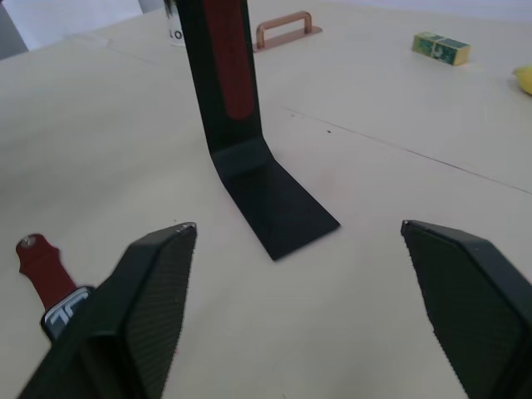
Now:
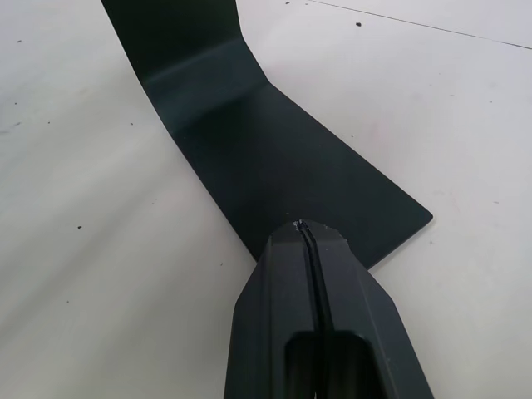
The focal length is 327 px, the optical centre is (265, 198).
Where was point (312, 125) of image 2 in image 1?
[293, 183]
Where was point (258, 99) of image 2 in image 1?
[267, 168]
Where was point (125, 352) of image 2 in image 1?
[195, 270]
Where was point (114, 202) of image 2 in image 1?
[189, 212]
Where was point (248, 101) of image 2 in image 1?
[262, 169]
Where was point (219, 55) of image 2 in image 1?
[249, 145]
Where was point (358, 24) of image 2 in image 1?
[329, 131]
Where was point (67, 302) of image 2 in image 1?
hidden
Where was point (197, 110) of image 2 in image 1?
[235, 172]
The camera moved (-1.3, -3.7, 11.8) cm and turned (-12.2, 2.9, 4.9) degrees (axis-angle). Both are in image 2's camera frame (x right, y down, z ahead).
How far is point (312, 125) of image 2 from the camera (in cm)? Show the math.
Match in image 1: (293, 183)
Lens distortion: small
With the camera's turn undone = (293, 183) rotated by (12.2, -2.9, -4.9) degrees = (273, 110)
Disparity in x = 273 - 312 = -39 px
Pixels from centre = 273 - 265 = 8 px
Depth = (focal length * move right - pixels from centre * move ahead) / disparity = (327 * (-1.3) - 8 * 11.8) / (-39) = (-425.1 - 94.4) / (-39) = -519.5 / (-39) = 13.3 cm
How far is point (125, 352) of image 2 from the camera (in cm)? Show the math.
Match in image 1: (195, 270)
Lens distortion: small
With the camera's turn undone = (195, 270) rotated by (12.2, -2.9, -4.9) degrees = (183, 206)
Disparity in y = 206 - 352 = -146 px
Pixels from centre = 206 - 198 = 8 px
Depth = (focal length * move down - pixels from centre * move ahead) / disparity = (327 * (-3.7) - 8 * 11.8) / (-146) = (-1209.9 - 94.4) / (-146) = -1304.3 / (-146) = 8.9 cm
